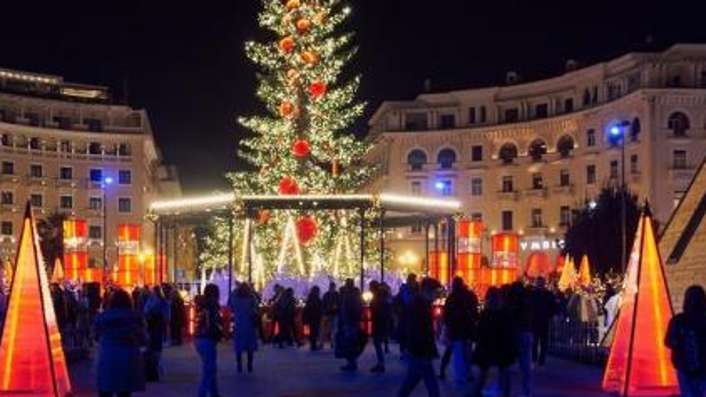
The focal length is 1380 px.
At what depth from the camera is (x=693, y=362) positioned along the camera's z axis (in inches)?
526

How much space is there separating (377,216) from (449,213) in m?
9.65

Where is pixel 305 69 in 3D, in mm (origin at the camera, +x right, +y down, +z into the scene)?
(-1627, -4397, 47038)

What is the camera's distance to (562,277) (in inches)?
2257

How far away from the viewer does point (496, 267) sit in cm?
5933

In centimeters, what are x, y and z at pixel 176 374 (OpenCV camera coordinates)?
(-312, 310, 2449)

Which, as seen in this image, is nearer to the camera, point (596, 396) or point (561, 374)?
point (596, 396)

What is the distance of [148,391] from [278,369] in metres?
5.30

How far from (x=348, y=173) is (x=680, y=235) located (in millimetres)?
24644

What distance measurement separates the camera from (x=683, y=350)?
13434mm

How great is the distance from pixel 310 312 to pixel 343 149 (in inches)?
600

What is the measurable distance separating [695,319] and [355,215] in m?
36.9

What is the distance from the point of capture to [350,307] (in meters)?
25.9

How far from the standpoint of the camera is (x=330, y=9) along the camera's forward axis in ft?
158

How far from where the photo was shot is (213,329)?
689 inches

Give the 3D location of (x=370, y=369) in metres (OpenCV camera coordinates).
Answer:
(0.32, 3.14, 25.71)

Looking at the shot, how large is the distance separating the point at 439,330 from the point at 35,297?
65.6 ft

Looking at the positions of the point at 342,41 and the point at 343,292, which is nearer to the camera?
the point at 343,292

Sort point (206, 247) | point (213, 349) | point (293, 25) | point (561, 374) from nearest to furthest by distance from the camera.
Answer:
1. point (213, 349)
2. point (561, 374)
3. point (293, 25)
4. point (206, 247)

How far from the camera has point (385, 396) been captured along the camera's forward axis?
65.3 ft

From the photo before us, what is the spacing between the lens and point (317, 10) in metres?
47.3

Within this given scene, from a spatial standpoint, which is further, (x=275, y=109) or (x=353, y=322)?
(x=275, y=109)

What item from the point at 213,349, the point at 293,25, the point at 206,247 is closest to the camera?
the point at 213,349
